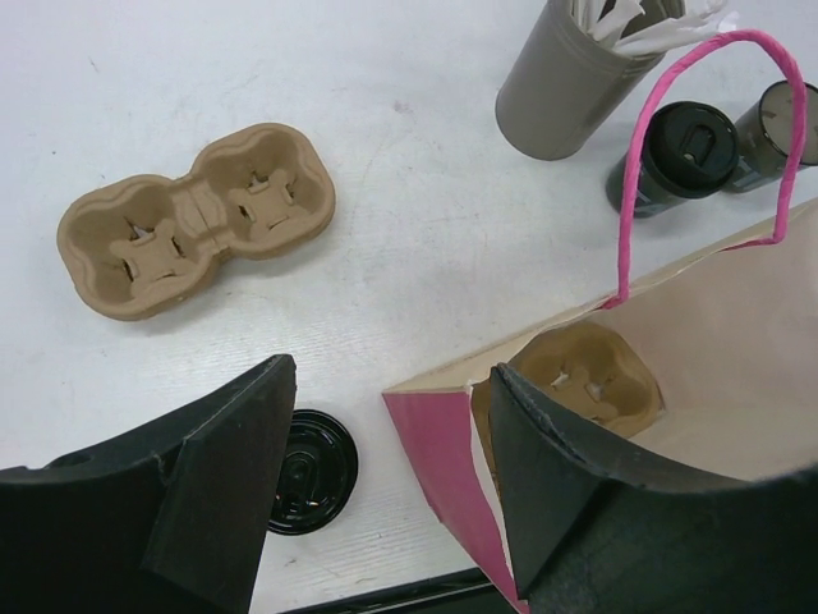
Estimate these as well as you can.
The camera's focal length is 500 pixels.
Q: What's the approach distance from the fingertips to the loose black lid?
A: about 75 mm
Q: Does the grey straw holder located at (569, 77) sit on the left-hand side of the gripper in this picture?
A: no
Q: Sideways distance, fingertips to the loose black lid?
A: left: 76 mm
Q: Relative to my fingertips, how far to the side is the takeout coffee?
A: right: 228 mm
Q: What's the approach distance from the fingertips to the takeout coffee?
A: about 287 mm
